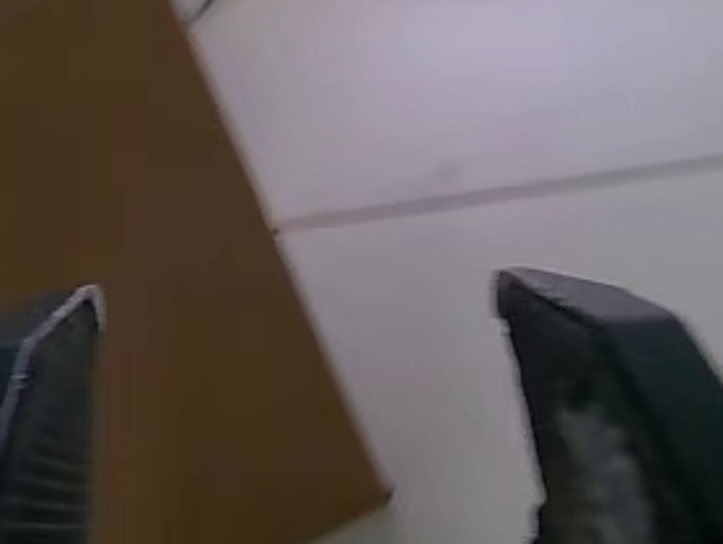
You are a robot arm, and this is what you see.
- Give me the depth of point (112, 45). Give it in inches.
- 6.9 in from the camera.
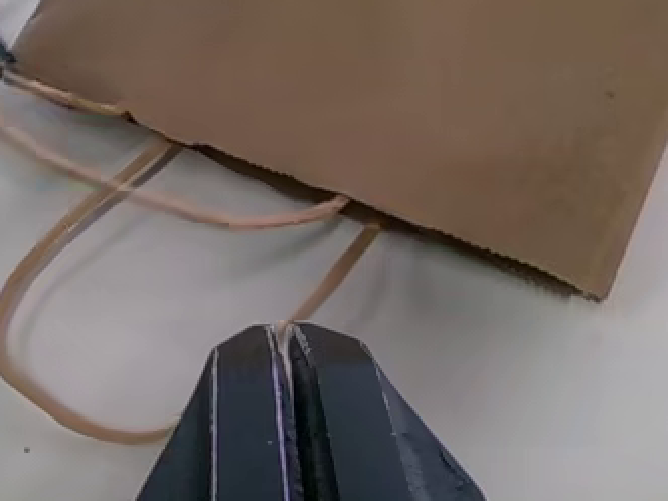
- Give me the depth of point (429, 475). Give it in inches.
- 2.8 in from the camera.
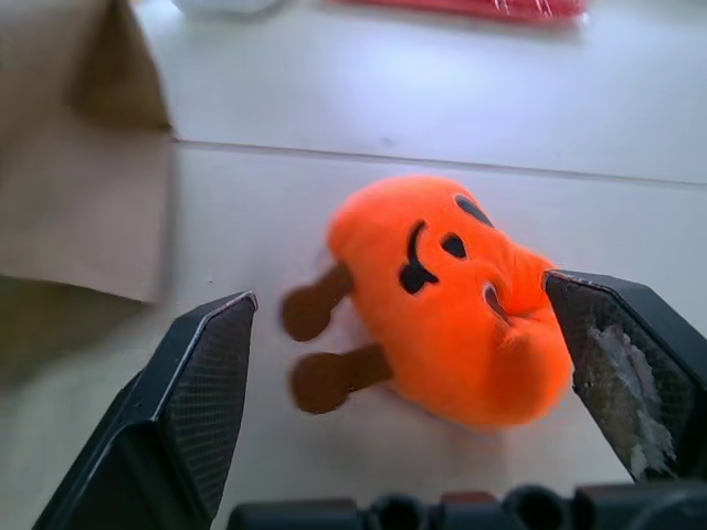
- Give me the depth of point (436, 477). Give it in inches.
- 5.0 in from the camera.
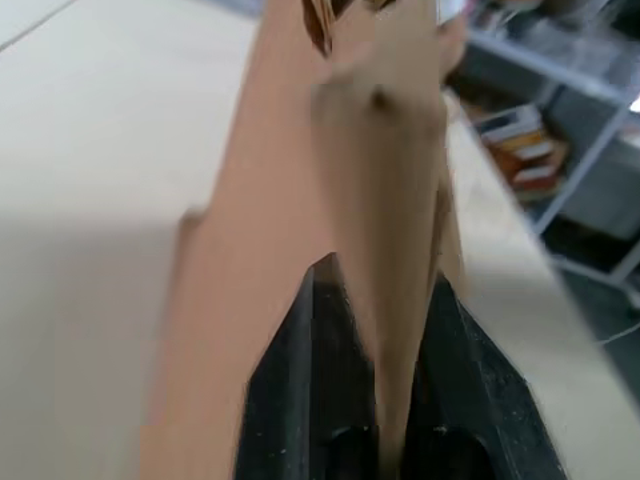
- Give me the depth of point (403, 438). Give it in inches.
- 2.5 in from the camera.
